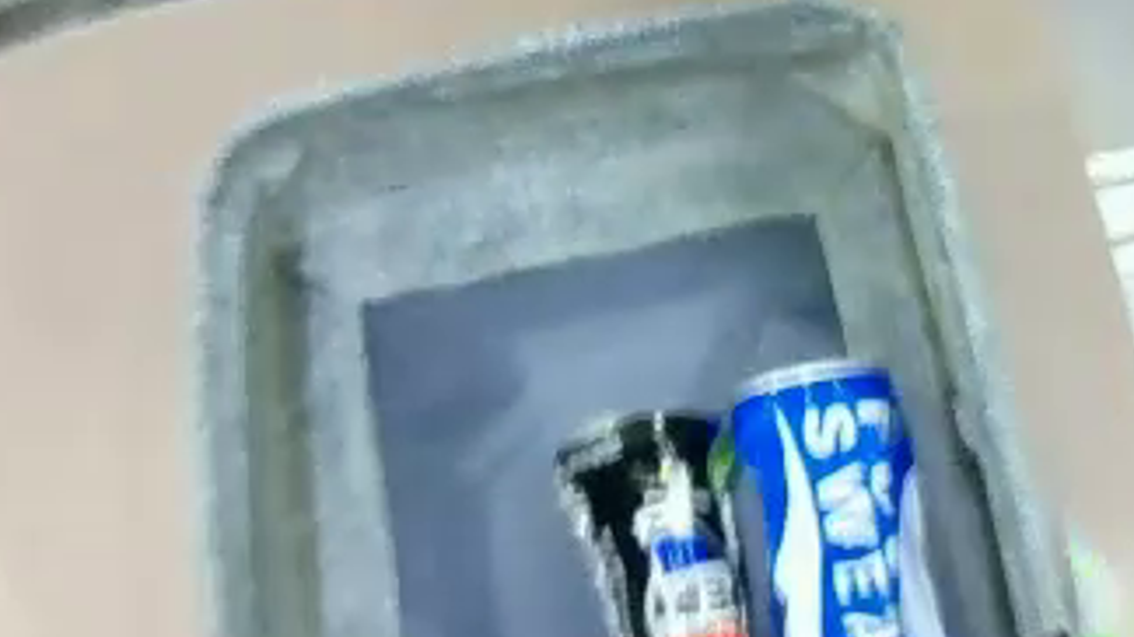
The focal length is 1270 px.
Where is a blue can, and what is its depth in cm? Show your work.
Location: (820, 442)
Edge pixels: (776, 607), (930, 575)
Span in the image = √((930 − 776)² + (607 − 575)²) = 157 px
True span ≈ 4.5 cm
Distance = focal length × true span / span in the image = 1270 × 4.5 / 157 = 36.4 cm
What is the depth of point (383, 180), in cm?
42.2
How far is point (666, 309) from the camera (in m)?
0.421
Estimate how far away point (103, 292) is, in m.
0.464
